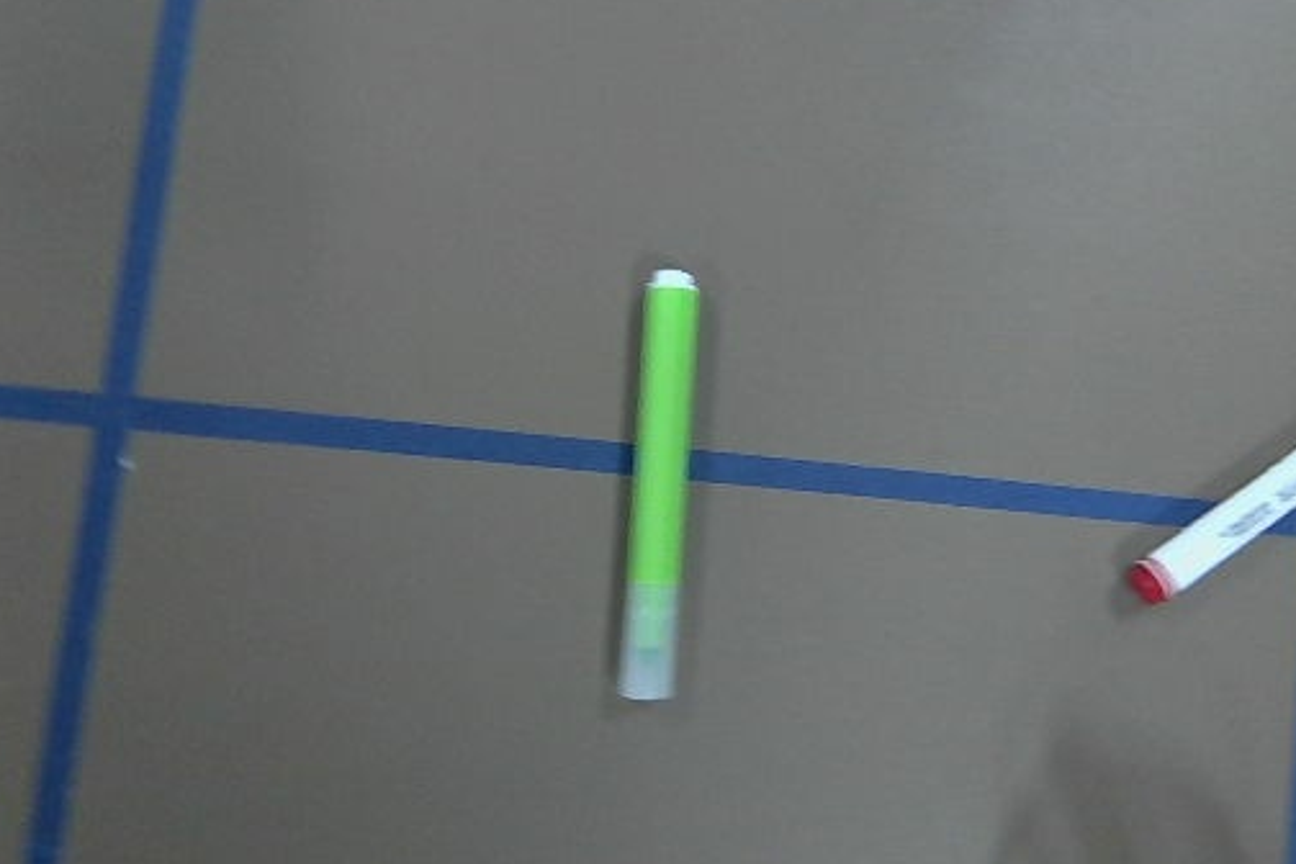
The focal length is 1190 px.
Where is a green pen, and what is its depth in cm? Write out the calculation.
Position in the image: (669, 299)
Endpoints: (645, 696), (674, 271)
Size in the image = sqrt((674 - 645)^2 + (696 - 271)^2) = 426 px
Real size ≈ 13.4 cm
Depth = focal length * real size / size in the image = 1190 * 13.4 / 426 = 37.4 cm
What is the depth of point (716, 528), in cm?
38.2
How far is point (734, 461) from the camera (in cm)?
38.5
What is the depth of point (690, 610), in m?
0.379
